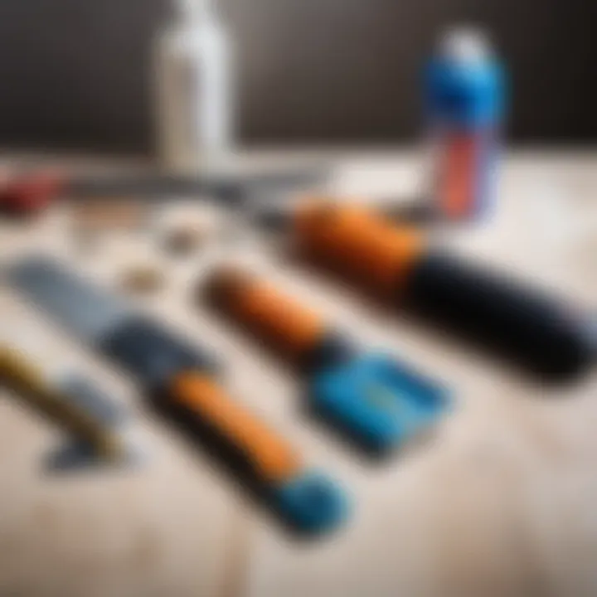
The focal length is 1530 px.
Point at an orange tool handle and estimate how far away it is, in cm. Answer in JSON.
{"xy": [236, 426], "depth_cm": 86.5}
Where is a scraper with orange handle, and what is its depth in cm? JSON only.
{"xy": [185, 390], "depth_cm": 89.8}
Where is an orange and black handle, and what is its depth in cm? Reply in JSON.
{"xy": [444, 287], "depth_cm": 98.4}
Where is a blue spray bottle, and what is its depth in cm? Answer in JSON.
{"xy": [464, 123], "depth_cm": 110.4}
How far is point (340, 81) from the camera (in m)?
1.313
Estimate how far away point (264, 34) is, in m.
1.285
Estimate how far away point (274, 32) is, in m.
1.286
